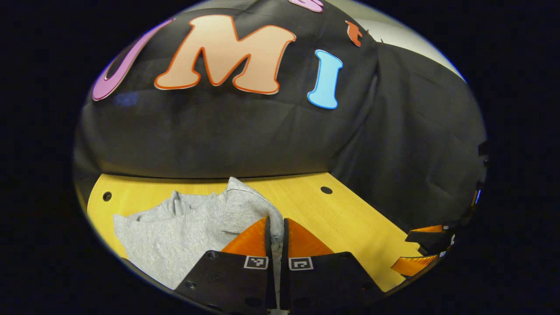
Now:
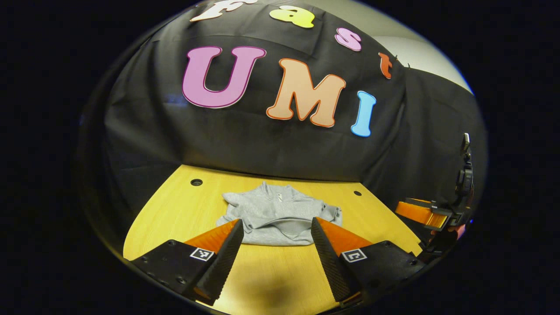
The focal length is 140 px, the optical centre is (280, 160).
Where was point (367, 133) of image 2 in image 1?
[333, 103]
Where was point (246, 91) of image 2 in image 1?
[135, 64]
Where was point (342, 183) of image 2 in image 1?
[302, 176]
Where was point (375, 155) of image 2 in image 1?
[345, 133]
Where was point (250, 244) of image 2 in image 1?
out of view
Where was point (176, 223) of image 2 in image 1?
out of view
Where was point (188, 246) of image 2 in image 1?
on the gripper
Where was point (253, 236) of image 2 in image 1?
out of view
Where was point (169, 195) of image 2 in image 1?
out of view
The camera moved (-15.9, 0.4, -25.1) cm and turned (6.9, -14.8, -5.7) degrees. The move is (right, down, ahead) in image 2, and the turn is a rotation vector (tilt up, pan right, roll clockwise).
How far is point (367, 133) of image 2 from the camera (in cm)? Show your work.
Match in image 1: (333, 103)
Lens distortion: too large to triangulate
Depth ≈ 65.4 cm
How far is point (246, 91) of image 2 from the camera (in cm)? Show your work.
Match in image 1: (135, 64)
Lens distortion: too large to triangulate
Depth ≈ 44.4 cm
